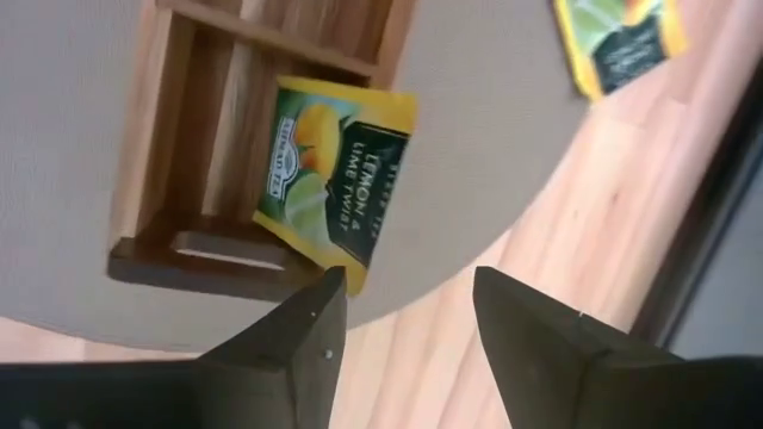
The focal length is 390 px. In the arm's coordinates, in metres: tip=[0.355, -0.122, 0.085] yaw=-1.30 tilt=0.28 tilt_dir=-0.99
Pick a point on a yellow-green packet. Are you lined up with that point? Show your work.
Yellow-green packet: at (336, 178)
Going straight down, the gripper lands at: (352, 203)
Error right in the picture ≈ -0.016 m
Error up in the picture ≈ 0.024 m
Picture right, in the arm's axes = (cos(yaw), sin(yaw)) = (cos(-1.30), sin(-1.30)) = (0.267, -0.964)
Picture up, in the arm's axes = (-sin(yaw), cos(yaw)) = (0.964, 0.267)
Move = error right × picture right + error up × picture up = -0.016 × (0.267, -0.964) + 0.024 × (0.964, 0.267) = (0.019, 0.022) m
New position = tip + move = (0.355, -0.122) + (0.019, 0.022) = (0.374, -0.100) m
Length of the move = √(0.019² + 0.022²) = 0.029 m
Lined up (within 0.02 m)? 0.029 ≥ 0.02, so no
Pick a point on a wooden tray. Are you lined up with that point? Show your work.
Wooden tray: at (180, 143)
Going straight down, the gripper lands at: (352, 203)
Error right in the picture ≈ -0.074 m
Error up in the picture ≈ 0.033 m
Picture right, in the arm's axes = (cos(yaw), sin(yaw)) = (cos(-1.30), sin(-1.30)) = (0.267, -0.964)
Picture up, in the arm's axes = (-sin(yaw), cos(yaw)) = (0.964, 0.267)
Move = error right × picture right + error up × picture up = -0.074 × (0.267, -0.964) + 0.033 × (0.964, 0.267) = (0.012, 0.080) m
New position = tip + move = (0.355, -0.122) + (0.012, 0.080) = (0.367, -0.042) m
Length of the move = √(0.012² + 0.080²) = 0.081 m
Lined up (within 0.02 m)? 0.081 ≥ 0.02, so no
